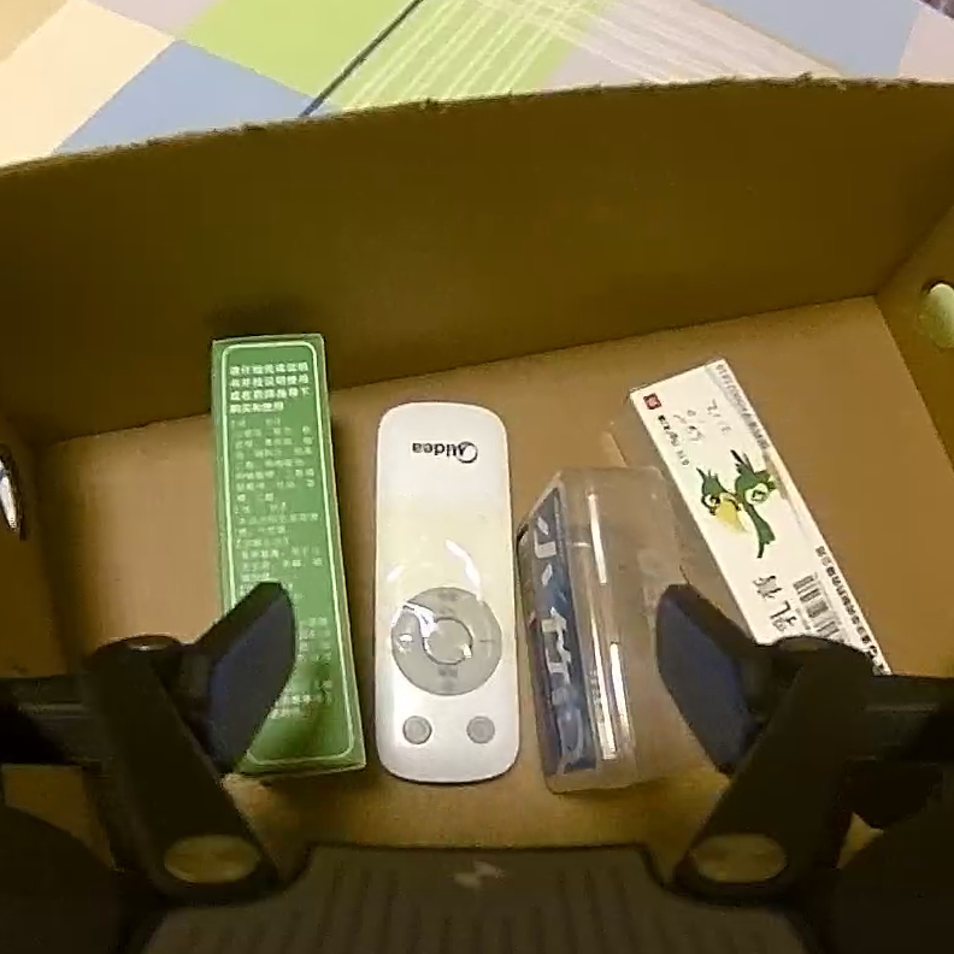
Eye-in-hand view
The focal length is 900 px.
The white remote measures 0.04 m across.
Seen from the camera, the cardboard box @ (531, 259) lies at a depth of 0.26 m.
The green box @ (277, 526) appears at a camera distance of 0.21 m.
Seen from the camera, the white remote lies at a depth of 0.26 m.
